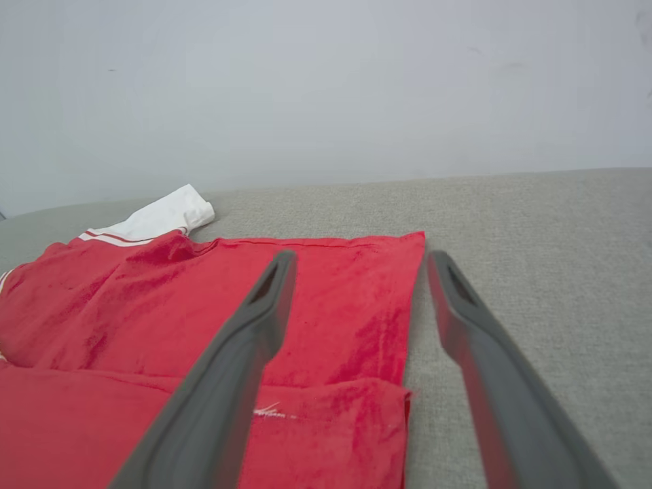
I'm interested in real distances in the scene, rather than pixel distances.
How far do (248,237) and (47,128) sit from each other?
0.683 meters

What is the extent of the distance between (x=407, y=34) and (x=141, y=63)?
449mm

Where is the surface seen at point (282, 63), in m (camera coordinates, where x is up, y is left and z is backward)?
(0.286, 0.068, -0.523)

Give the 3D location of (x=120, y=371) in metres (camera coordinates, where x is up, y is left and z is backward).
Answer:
(-0.088, 0.141, -0.240)

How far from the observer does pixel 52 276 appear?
1.166ft

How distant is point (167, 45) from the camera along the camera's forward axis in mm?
553

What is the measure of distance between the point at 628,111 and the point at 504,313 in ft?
1.535

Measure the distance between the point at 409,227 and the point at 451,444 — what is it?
0.603 feet

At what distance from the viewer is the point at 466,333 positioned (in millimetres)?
72

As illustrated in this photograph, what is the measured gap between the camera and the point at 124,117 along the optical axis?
0.662m

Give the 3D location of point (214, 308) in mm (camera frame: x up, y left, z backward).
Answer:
(-49, 85, -266)

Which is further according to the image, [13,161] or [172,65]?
[13,161]

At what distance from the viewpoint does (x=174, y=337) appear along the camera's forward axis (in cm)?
25.1

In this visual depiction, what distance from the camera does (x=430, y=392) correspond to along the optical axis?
0.178 m

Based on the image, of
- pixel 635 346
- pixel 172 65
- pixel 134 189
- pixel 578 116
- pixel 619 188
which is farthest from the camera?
pixel 134 189

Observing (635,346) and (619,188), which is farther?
(619,188)

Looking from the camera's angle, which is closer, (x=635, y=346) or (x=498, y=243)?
(x=635, y=346)

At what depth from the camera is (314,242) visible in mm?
304

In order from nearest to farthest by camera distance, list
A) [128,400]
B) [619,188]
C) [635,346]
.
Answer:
1. [635,346]
2. [128,400]
3. [619,188]

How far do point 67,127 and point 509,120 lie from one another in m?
0.850

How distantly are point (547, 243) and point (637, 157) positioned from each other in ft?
1.347

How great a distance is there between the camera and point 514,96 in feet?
1.521

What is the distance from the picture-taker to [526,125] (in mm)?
483
